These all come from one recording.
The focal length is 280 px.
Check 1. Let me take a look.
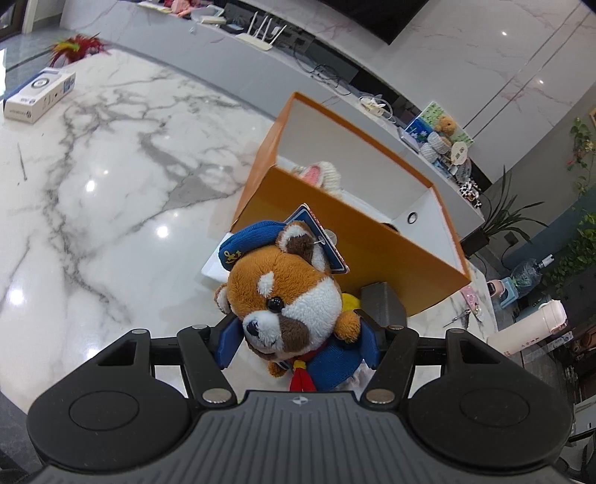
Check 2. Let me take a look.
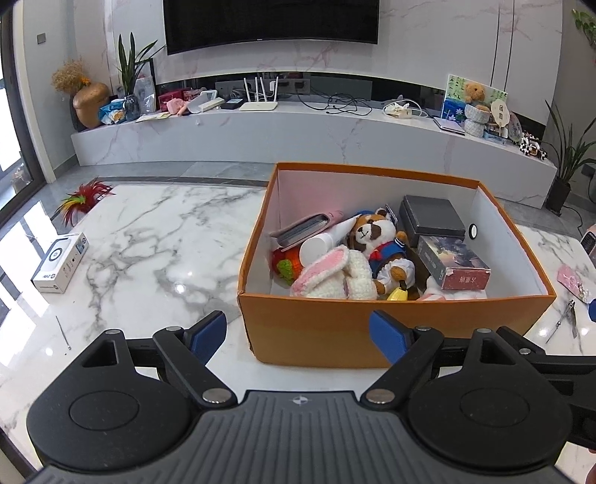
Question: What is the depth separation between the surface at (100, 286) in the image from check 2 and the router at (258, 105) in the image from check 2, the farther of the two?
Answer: 101.9cm

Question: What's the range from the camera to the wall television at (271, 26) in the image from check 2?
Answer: 108.6cm

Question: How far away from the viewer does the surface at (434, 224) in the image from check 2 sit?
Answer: 31.0cm

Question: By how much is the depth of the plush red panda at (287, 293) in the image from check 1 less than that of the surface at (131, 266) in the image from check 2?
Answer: 24.9cm

